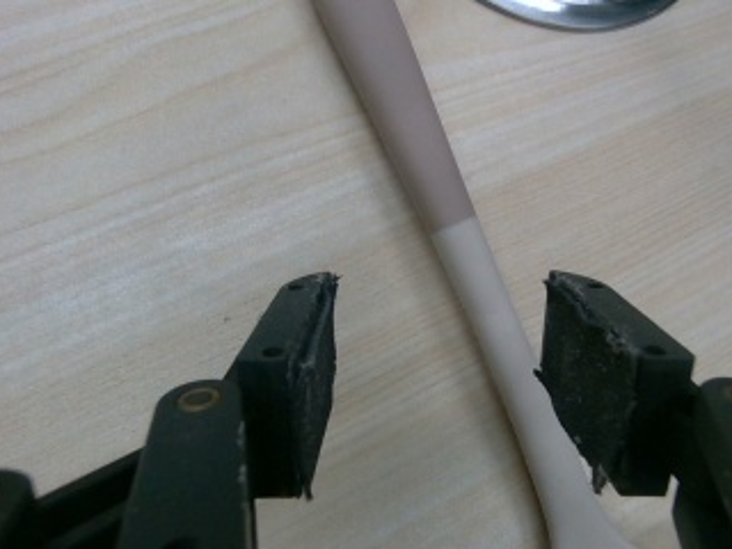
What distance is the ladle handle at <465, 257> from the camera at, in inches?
5.8 inches
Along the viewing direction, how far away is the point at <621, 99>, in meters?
0.177 meters
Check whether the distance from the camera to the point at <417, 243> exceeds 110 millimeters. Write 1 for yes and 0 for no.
1
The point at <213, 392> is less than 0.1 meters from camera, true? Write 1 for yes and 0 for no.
1
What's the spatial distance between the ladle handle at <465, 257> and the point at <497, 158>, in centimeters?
4.1 centimeters
